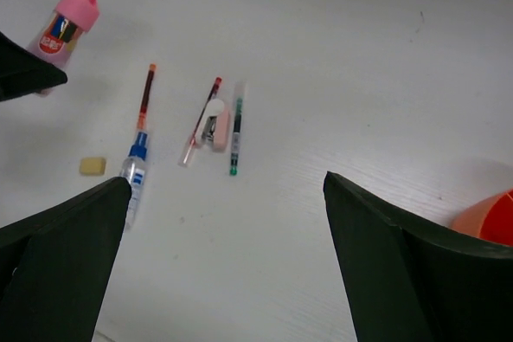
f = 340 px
(1) In a coordinate system for this image where y increases upward, would the eraser get a lower y value than the red pen @ (147, 97)?
(A) yes
(B) no
Solution: A
(2) Viewing this image upside down (turned, not mirrored), which side of the red pen @ (147, 97) is the green pen @ (236, 132) on, right or left?
(A) right
(B) left
Solution: B
(3) If the red pen @ (147, 97) must end up exactly halfway across the photo, which way does it travel, right or left?
(A) right
(B) left
Solution: A
(4) Scanning this photo from top to bottom, which of the red pen @ (147, 97) or the blue-capped bottle @ (135, 175) do you reach last?
(A) the blue-capped bottle
(B) the red pen
Solution: A
